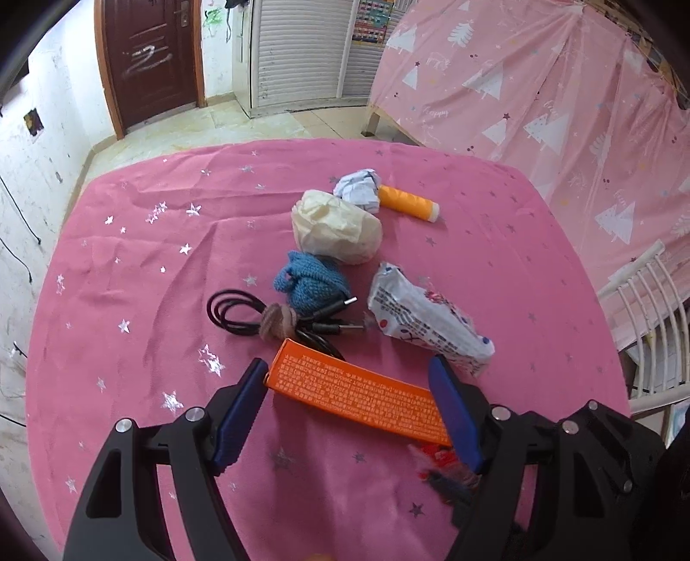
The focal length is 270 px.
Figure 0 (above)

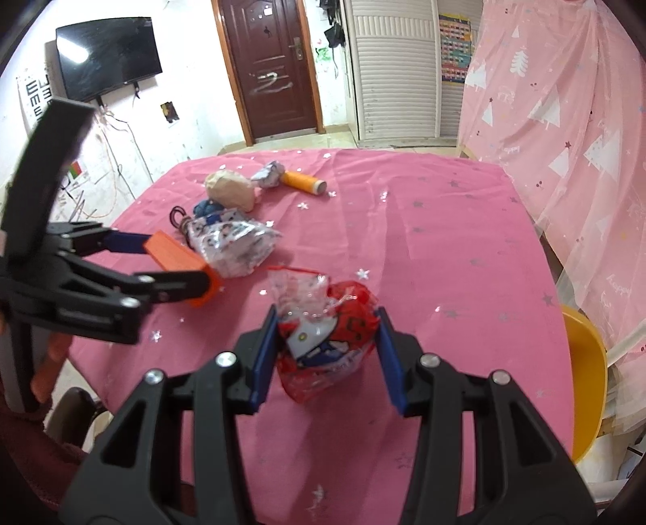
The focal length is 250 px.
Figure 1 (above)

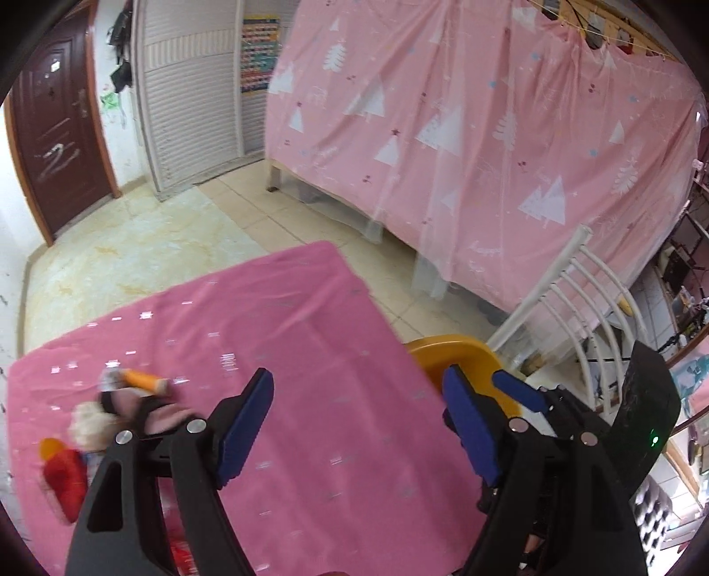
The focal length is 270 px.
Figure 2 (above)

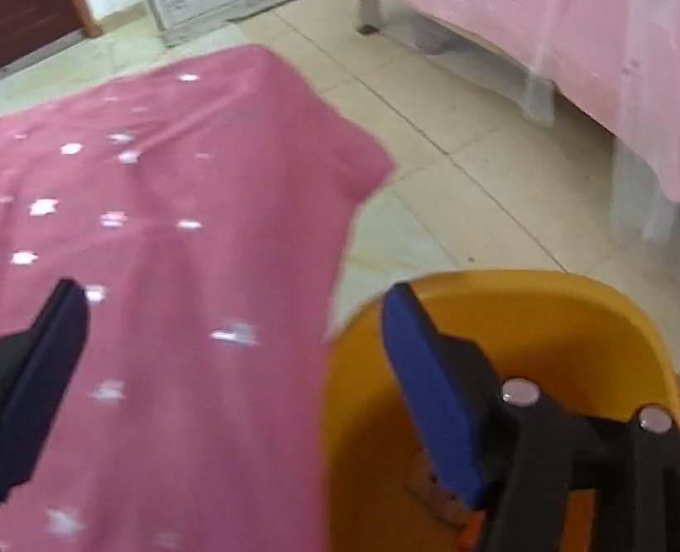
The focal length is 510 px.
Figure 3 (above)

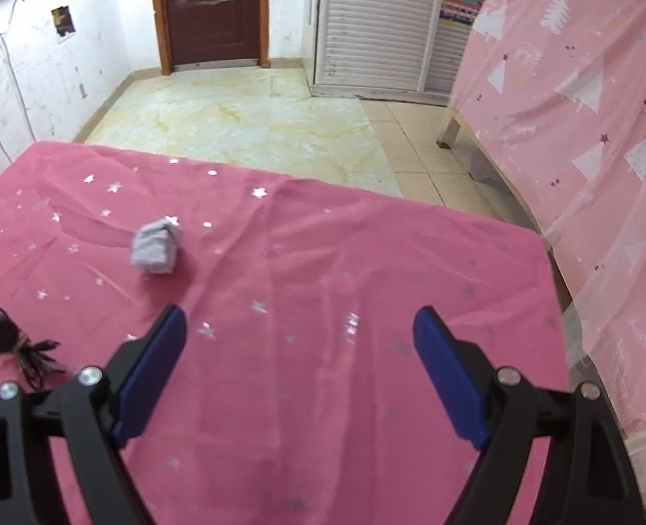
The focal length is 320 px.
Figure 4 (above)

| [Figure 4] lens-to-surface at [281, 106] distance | 1812 millimeters |
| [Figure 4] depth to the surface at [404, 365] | 171 millimeters |
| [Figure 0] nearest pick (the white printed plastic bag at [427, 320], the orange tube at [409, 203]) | the white printed plastic bag |
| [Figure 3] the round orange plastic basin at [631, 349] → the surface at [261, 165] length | 242 millimeters |
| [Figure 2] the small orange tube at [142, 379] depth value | 188 millimeters |
